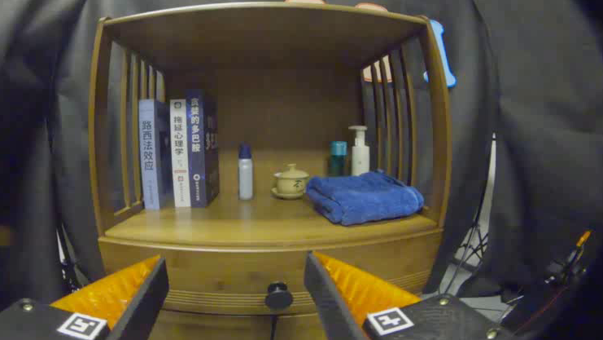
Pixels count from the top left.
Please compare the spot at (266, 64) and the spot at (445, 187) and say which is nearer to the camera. the spot at (445, 187)
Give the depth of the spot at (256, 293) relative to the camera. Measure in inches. 13.6 in
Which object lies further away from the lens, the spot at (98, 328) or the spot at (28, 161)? the spot at (28, 161)
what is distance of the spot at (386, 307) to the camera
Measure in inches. 3.6 in
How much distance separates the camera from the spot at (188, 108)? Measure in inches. 19.9 in
